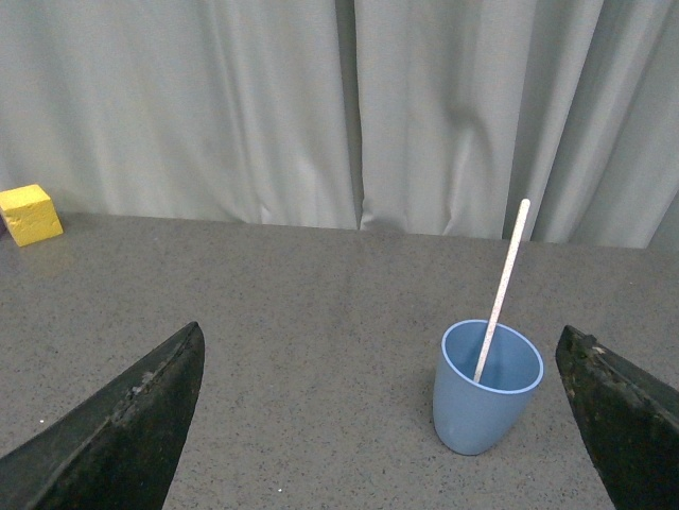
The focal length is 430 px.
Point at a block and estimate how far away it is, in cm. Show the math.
Location: (29, 213)
Opposite edges: (21, 187), (37, 241)
Apparent span = sqrt((37 - 21)^2 + (241 - 187)^2) = 56 px
Real span ≈ 8.3 cm
Depth = focal length * real span / apparent span = 430 * 8.3 / 56 = 63.7 cm
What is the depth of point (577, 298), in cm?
58.8
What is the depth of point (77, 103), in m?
0.589
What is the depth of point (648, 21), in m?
0.521
